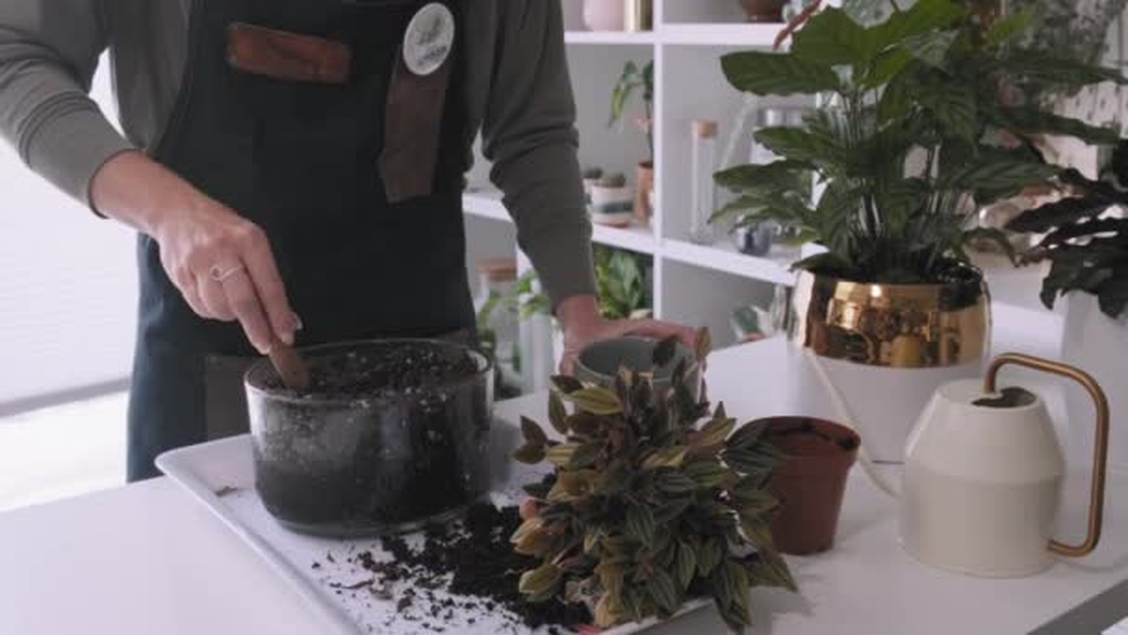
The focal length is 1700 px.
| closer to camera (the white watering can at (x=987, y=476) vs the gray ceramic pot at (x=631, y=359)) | The white watering can |
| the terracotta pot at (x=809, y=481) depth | 150 cm |
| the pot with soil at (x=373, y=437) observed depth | 151 cm |
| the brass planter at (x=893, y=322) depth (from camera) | 169 cm |
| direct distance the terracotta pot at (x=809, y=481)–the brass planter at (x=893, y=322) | 26 cm |
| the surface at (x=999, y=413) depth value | 146 cm |
